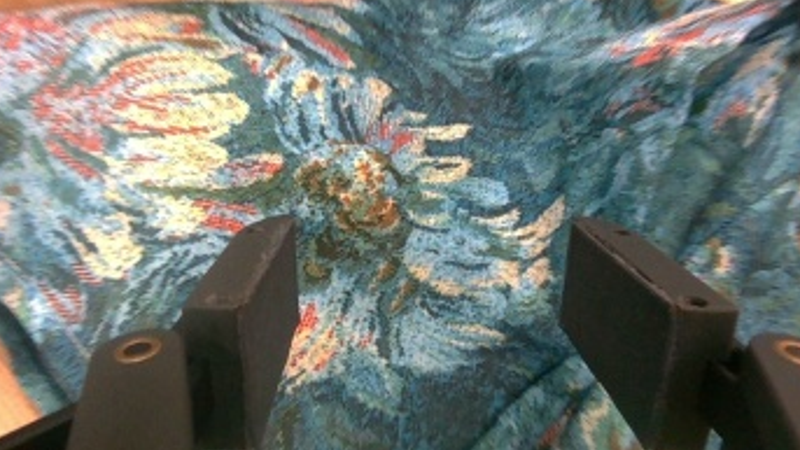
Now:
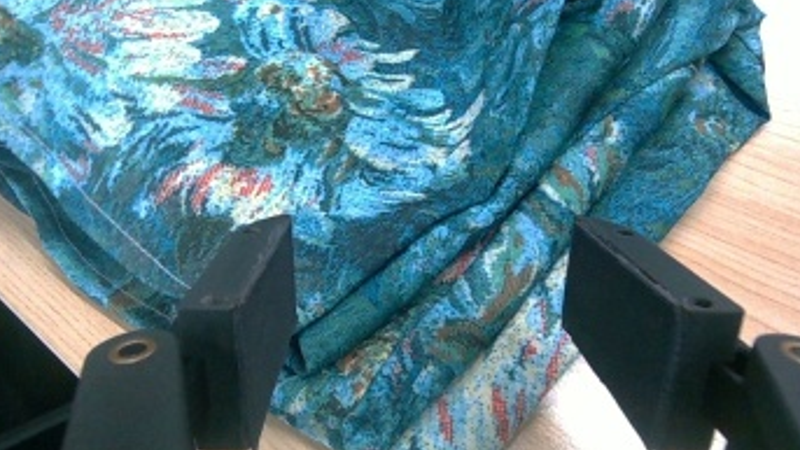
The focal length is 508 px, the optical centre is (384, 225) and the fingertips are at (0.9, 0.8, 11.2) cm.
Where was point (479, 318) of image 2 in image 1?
out of view
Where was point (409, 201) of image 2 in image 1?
[487, 346]
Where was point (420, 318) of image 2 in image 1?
out of view
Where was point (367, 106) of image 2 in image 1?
[428, 212]
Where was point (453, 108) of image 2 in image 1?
[521, 209]
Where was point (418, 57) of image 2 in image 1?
[472, 135]
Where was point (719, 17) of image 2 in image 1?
out of view
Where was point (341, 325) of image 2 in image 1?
out of view
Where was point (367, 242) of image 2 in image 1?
[448, 413]
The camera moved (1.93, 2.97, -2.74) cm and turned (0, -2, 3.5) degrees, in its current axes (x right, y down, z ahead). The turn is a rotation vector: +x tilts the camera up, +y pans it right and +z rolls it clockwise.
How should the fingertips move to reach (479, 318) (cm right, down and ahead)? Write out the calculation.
Match in image 1: out of view, so can't triangulate
Depth by eye ≈ 11.3 cm
Right of the camera = (x - centre x) × depth / focal length = (479 - 384) × 11.3 / 508 = 2.1 cm
Down from the camera = (y - centre y) × depth / focal length = (318 - 225) × 11.3 / 508 = 2.1 cm
From the fingertips = (right, down, depth) - fingertips = (2.1, 2.1, 11.3) - (0.9, 0.8, 11.2) = (1.2, 1.3, 0.1) cm
Between the fingers? maybe
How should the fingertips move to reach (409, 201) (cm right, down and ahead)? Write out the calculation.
Match in image 1: (487, 346)
Lens distortion: small
Without the rotation = (487, 346) rotated by (0, 2, -3.5) degrees = (513, 340)
Disparity in y = 340 - 201 = 139 px
Pixels from centre = 340 - 225 = 115 px
Depth = (focal length × move down - pixels from centre × move ahead) / disparity = (508 × 2.97 - 115 × (-2.74)) / 139 = (1508.76 - (-315.1)) / 139 = 1823.86 / 139 = 13.1 cm
Right of the camera = (x - centre x) × depth / focal length = (409 - 384) × 13.1 / 508 = 0.6 cm
Down from the camera = (y - centre y) × depth / focal length = (201 - 225) × 13.1 / 508 = -0.6 cm
From the fingertips = (right, down, depth) - fingertips = (0.6, -0.6, 13.1) - (0.9, 0.8, 11.2) = (-0.3, -1.4, 1.9) cm
Between the fingers? no
